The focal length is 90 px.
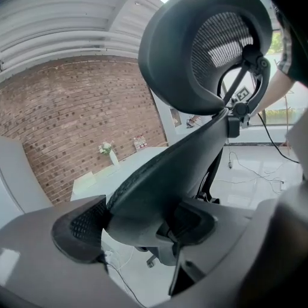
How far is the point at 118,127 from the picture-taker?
1.241 meters

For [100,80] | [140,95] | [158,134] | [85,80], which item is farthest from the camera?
[158,134]

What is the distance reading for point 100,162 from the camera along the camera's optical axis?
1.073 meters

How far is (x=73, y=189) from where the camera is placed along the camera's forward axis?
2.092 ft

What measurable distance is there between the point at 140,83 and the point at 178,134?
1227mm

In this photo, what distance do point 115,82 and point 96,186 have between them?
1529 millimetres

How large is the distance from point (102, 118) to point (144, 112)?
0.773m

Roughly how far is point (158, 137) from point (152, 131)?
17.2 centimetres

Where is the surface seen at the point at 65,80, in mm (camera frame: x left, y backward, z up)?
(1118, -632, 985)

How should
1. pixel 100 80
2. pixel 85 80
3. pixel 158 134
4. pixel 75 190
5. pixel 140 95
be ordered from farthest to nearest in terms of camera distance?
pixel 158 134
pixel 140 95
pixel 100 80
pixel 85 80
pixel 75 190

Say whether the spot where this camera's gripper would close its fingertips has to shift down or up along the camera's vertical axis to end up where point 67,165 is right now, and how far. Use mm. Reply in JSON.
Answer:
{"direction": "down", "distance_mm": 92}

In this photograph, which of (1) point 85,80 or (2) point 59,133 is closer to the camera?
(2) point 59,133

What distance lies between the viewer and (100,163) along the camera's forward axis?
1.074 m

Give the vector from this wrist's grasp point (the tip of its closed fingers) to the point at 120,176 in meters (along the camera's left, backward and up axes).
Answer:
(0.305, -0.709, -0.164)

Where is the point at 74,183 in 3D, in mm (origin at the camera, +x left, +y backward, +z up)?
(891, -769, -347)

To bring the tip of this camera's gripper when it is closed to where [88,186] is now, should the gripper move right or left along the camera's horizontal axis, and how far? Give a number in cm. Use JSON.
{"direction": "left", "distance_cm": 61.2}

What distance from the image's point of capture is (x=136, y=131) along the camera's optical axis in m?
1.459

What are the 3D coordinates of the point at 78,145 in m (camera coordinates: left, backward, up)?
(0.906, -0.877, 0.098)

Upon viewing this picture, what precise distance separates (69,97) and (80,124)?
0.407 meters

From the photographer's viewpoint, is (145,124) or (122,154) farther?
(145,124)

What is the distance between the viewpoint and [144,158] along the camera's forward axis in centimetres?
109.0

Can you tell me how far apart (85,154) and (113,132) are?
0.493m

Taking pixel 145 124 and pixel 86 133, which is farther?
pixel 145 124

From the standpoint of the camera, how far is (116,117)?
1.207m

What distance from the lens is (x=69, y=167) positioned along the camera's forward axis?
80.5 cm

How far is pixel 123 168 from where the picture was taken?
0.967 metres

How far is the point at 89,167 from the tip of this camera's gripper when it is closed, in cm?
118.8
